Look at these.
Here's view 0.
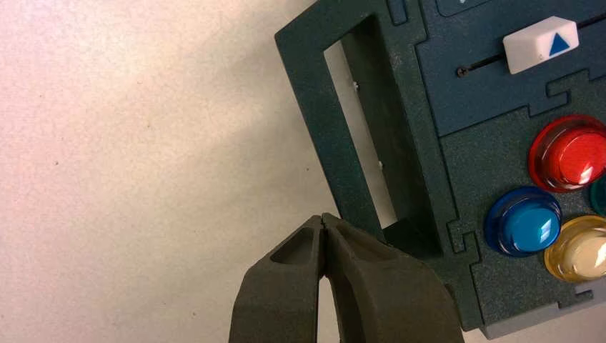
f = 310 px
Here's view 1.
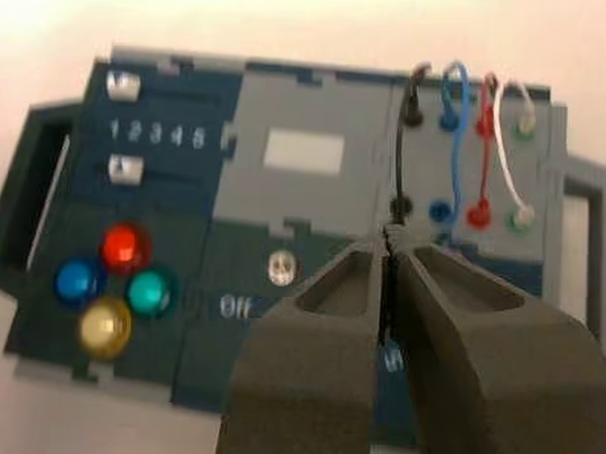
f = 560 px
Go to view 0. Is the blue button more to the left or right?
Right
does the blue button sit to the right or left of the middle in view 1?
Left
